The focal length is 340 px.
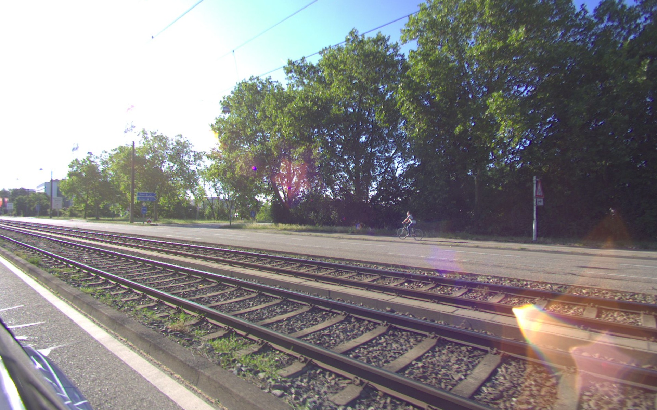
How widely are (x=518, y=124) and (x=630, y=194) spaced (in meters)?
7.19

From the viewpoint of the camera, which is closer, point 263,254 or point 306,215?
point 263,254

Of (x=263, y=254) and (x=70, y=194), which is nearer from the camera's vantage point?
(x=263, y=254)

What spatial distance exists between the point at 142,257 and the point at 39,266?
8.63 ft

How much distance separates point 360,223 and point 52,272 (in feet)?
83.2

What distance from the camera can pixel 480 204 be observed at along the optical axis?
81.2 ft

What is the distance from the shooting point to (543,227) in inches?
818

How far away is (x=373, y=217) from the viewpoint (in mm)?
31473

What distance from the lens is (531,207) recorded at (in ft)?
69.5

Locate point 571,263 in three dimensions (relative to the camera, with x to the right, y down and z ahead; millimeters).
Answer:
(8487, 1971, 11657)

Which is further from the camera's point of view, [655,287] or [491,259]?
[491,259]

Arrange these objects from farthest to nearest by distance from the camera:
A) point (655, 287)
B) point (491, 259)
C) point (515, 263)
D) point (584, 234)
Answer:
point (584, 234) > point (491, 259) > point (515, 263) > point (655, 287)

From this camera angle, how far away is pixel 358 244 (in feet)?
63.8

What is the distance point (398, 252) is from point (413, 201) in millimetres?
14077

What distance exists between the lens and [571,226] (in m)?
20.0

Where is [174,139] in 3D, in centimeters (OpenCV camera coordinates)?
(-2350, -982, 5379)

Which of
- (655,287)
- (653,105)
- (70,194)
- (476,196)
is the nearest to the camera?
(655,287)

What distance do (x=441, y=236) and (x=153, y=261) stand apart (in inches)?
690

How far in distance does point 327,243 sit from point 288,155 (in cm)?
1747

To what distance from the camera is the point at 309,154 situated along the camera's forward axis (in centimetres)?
2920

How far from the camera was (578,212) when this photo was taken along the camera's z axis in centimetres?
1995

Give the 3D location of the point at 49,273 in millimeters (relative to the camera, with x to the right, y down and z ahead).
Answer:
(-6605, 1634, 8244)

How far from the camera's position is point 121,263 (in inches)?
414
